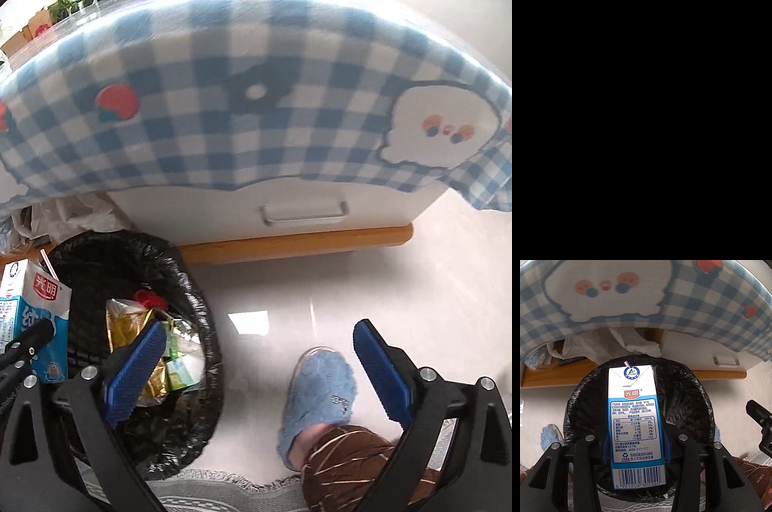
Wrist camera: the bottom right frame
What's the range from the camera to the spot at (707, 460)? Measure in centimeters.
Its depth is about 6.4 cm.

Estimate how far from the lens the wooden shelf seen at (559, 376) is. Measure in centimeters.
Estimated at 28.5 cm.

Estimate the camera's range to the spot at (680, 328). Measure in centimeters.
Close to 12.5 cm.

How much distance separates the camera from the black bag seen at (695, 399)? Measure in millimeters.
It's 228 mm away.

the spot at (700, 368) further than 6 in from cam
Yes.

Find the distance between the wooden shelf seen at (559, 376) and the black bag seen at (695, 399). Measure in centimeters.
Around 36.4 cm, point to point.

